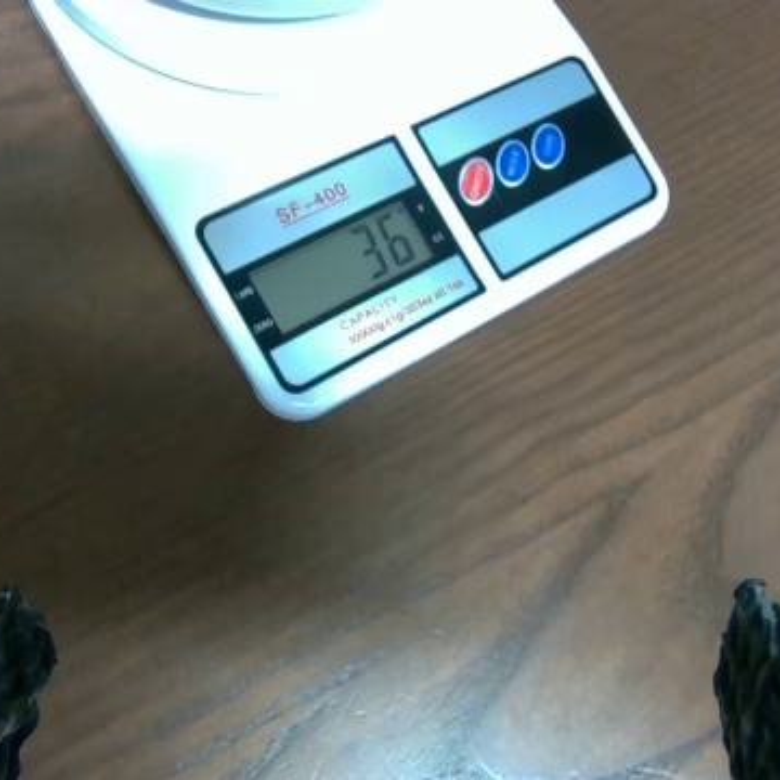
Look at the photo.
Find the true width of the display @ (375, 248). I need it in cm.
1.9 centimetres

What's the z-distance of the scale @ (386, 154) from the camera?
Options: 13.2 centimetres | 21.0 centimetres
21.0 centimetres

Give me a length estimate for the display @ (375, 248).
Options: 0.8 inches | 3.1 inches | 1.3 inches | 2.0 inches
2.0 inches

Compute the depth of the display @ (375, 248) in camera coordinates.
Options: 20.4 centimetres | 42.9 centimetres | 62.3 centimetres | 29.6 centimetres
20.4 centimetres

